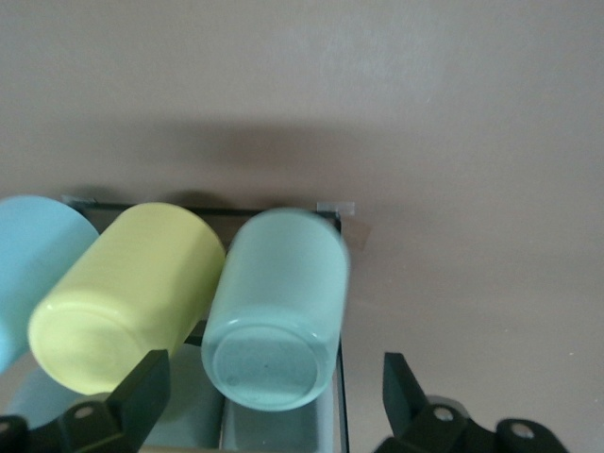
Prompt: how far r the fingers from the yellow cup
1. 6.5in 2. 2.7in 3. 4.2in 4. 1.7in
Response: 2

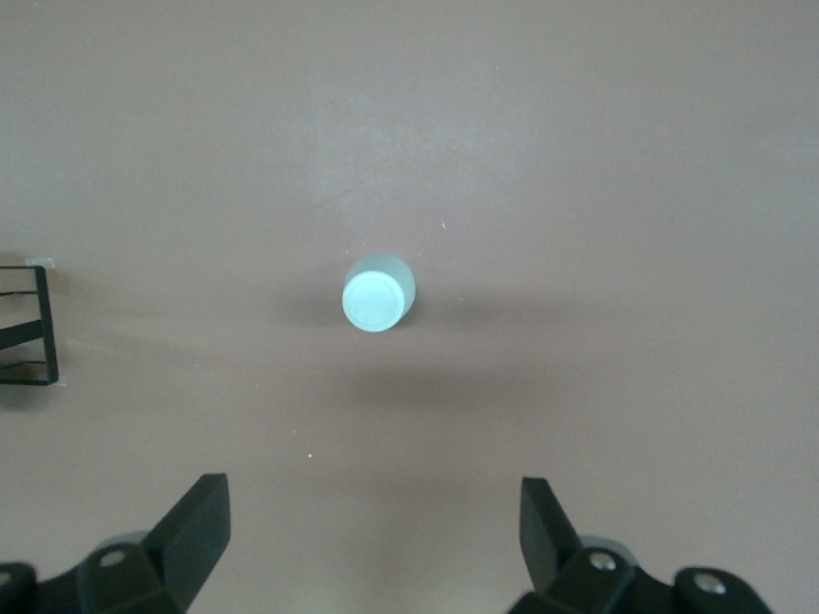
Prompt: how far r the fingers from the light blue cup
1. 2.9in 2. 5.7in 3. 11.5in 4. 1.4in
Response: 3

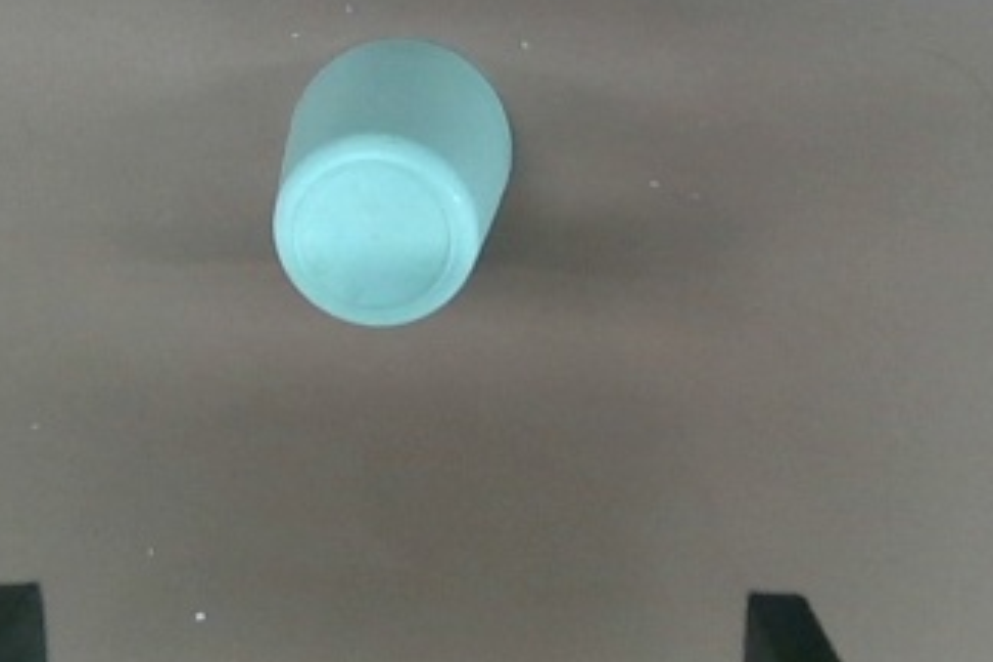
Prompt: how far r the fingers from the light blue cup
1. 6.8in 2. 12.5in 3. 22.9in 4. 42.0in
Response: 1

